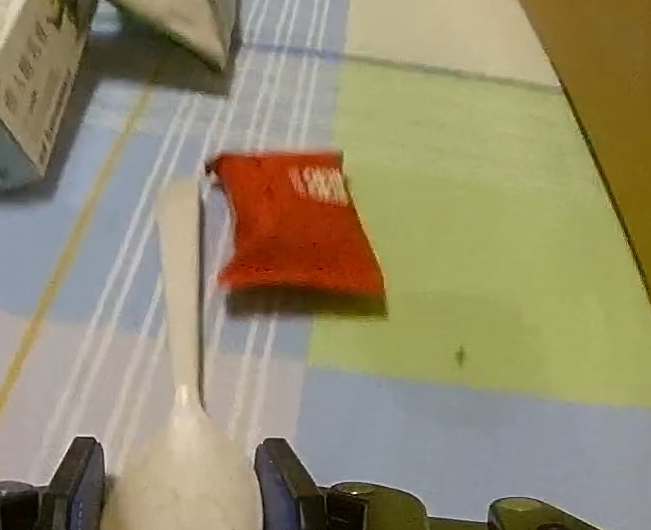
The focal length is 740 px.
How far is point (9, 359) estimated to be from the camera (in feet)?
0.617

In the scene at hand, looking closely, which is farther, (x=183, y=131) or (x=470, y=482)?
(x=183, y=131)

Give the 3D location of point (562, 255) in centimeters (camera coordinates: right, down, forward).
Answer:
(8.2, -0.3, 25.1)

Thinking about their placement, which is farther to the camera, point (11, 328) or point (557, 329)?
point (557, 329)

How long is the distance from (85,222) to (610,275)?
6.95 inches

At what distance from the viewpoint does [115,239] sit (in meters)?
0.227

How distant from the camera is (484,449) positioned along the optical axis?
19.1 centimetres

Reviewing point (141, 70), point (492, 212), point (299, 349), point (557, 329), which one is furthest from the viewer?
point (141, 70)

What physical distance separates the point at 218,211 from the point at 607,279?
134 mm

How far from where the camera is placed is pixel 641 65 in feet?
0.821

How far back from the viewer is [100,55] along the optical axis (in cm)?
30.5

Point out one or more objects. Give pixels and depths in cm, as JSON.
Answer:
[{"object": "checked tablecloth", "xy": [432, 104], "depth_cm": 30.8}, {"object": "red packet", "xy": [291, 224], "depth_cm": 21.5}, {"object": "white plastic spoon", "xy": [181, 515], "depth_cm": 12.9}]

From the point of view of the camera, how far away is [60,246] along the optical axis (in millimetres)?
221

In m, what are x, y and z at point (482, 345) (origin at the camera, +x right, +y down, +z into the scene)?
(0.047, 0.023, 0.217)

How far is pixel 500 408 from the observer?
202 millimetres

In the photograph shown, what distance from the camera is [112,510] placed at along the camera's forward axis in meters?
0.130

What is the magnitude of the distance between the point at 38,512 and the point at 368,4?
325 millimetres

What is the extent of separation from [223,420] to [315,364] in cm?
3.1
